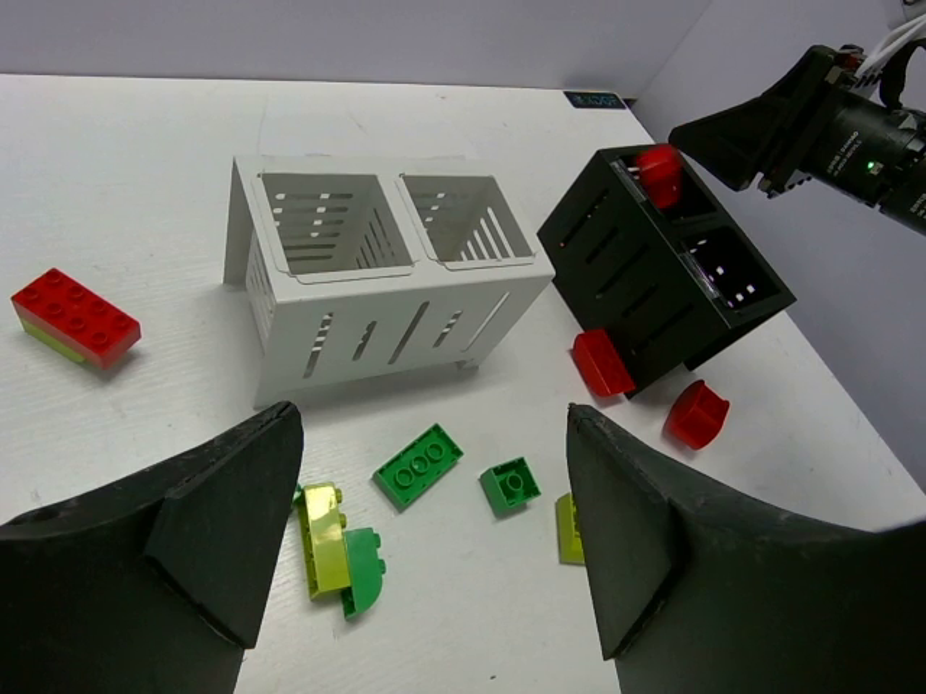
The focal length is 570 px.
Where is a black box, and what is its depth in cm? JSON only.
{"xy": [673, 281], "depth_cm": 45.9}
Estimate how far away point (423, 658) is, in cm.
35.4
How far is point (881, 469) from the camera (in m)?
0.625
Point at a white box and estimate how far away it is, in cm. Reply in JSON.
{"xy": [326, 245], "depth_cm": 41.1}
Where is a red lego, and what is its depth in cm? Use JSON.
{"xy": [55, 304], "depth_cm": 33.9}
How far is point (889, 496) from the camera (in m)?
0.605
